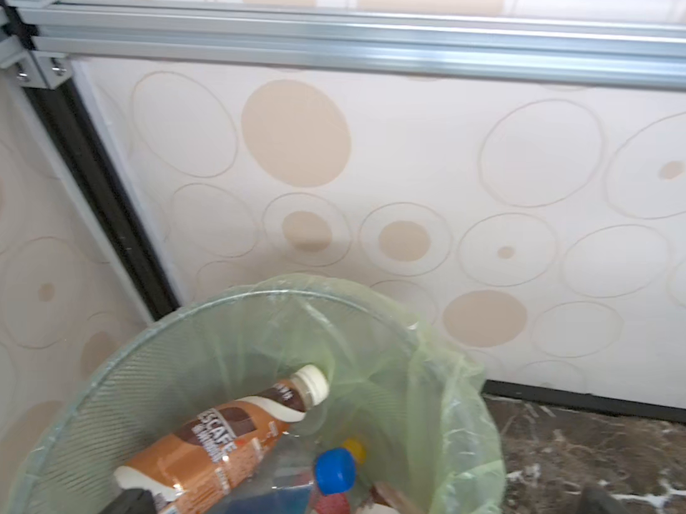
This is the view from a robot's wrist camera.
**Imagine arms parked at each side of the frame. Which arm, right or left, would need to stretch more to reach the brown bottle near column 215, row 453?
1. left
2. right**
2

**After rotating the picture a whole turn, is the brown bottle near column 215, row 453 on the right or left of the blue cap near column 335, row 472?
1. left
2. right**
1

